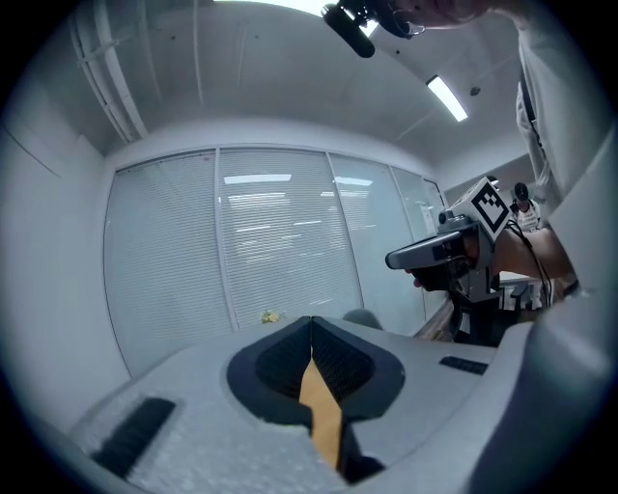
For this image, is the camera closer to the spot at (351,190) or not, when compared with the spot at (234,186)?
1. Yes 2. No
2. No
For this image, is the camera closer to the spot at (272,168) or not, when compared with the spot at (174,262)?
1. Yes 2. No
2. No
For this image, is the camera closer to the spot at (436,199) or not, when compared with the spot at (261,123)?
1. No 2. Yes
1. No
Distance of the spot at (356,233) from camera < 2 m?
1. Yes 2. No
1. Yes
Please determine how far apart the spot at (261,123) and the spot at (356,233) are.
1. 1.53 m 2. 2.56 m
1. 1.53 m
